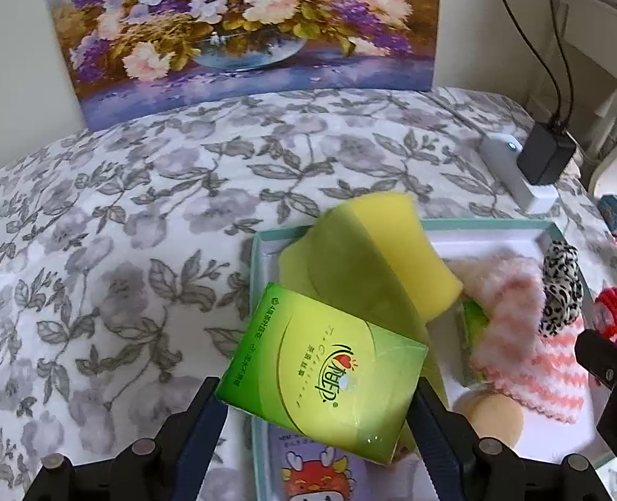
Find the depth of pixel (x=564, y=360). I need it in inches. The depth is 7 inches.
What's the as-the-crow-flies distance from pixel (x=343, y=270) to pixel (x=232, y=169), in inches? Estimated: 8 inches.
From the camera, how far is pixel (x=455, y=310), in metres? Close to 0.24 metres.
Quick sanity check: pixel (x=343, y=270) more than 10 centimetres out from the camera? yes
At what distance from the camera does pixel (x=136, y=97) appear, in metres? Approximately 0.45 metres.
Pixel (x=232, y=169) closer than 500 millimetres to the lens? yes
